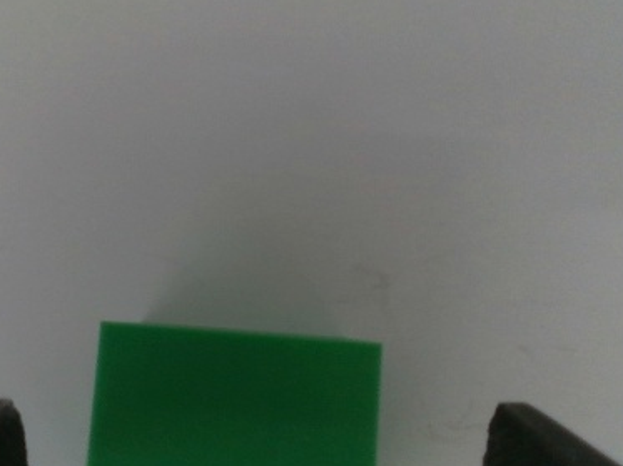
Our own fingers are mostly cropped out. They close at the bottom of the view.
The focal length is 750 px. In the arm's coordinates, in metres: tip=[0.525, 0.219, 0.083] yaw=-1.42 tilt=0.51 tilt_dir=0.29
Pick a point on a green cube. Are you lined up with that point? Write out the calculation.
Green cube: at (236, 438)
Spot straight below the gripper: (258, 440)
Error right in the picture ~ -0.004 m
Error up in the picture ~ 0.001 m
Picture right, in the arm's axes = (cos(yaw), sin(yaw)) = (cos(-1.42), sin(-1.42)) = (0.150, -0.989)
Picture up, in the arm's axes = (-sin(yaw), cos(yaw)) = (0.989, 0.150)
Move = error right * picture right + error up * picture up = -0.004 * (0.150, -0.989) + 0.001 * (0.989, 0.150) = (0.000, 0.004) m
Goal = tip + move = (0.525, 0.219) + (0.000, 0.004) = (0.525, 0.223) m
Distance to move = sqrt(0.000**2 + 0.004**2) = 0.004 m
Lined up (within 0.02 m)? 0.004 < 0.02, so yes
